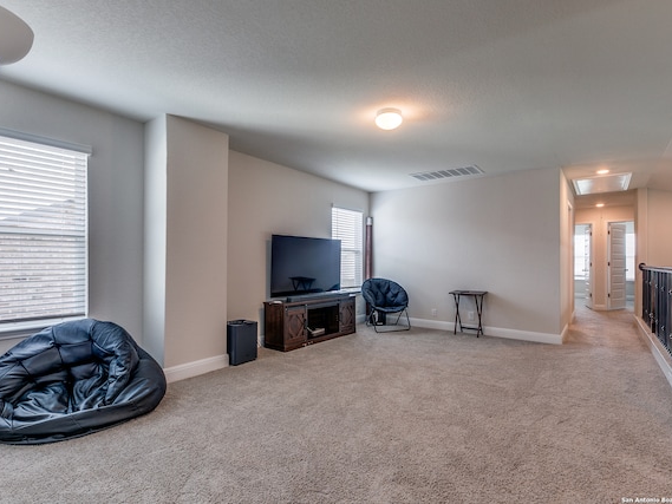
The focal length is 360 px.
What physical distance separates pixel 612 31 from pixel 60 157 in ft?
13.3

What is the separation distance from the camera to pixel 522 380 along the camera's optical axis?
3300 millimetres

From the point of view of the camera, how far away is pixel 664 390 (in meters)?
3.02

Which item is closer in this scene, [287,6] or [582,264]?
[287,6]

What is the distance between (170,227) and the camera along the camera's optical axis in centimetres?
336

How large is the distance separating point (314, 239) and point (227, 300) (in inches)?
62.4

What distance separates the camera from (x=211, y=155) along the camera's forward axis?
3.74 meters

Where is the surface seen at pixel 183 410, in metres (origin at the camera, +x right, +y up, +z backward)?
(-1.14, -1.19, -2.71)

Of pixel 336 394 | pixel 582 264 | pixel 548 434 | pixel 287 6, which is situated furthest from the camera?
pixel 582 264

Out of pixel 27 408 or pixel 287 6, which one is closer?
pixel 287 6

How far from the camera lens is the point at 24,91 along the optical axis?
287cm

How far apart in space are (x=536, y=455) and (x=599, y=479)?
0.30 meters

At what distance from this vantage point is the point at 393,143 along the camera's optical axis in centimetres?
402

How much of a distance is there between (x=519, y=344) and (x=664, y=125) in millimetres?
2901

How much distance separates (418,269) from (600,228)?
5057 mm

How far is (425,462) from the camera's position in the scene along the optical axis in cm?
198

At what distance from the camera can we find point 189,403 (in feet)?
9.30

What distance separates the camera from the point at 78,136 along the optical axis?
10.4 feet

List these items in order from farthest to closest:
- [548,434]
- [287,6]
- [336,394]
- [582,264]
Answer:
[582,264], [336,394], [548,434], [287,6]

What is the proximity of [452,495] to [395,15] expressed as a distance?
246 centimetres

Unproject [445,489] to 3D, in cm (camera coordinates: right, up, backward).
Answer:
(54, -117, -175)

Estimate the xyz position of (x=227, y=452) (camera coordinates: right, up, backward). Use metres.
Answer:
(-0.63, -1.18, -2.11)

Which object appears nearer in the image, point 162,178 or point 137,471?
point 137,471
